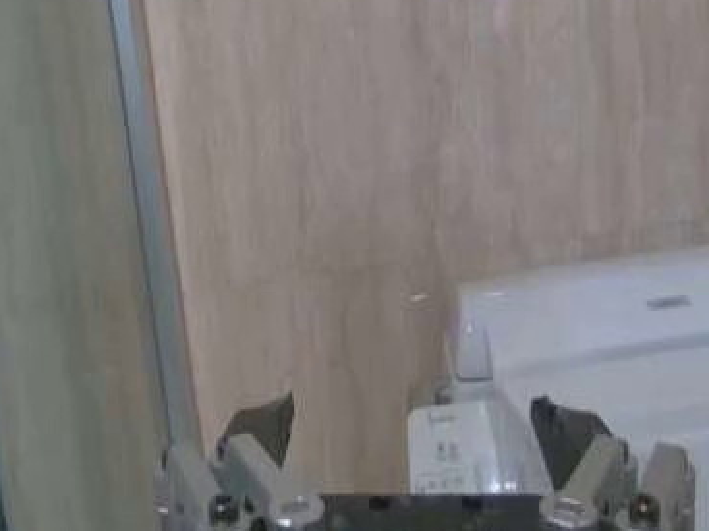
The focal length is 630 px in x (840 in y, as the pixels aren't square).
Can you tell how far the spot at (476, 240) is from the camera (centimetres)? Round it. Write numbers in words. eighty-nine centimetres
the depth at the spot at (688, 147) (centimetres)? Round it. Write numbers in words. eighty-five centimetres
Determine whether the spot at (377, 209) is positioned at a distance of less than 40 centimetres from the camera. True or false? false
What depth does the camera see the spot at (323, 39) at (centimetres)? Round it. Write numbers in words. eighty-four centimetres
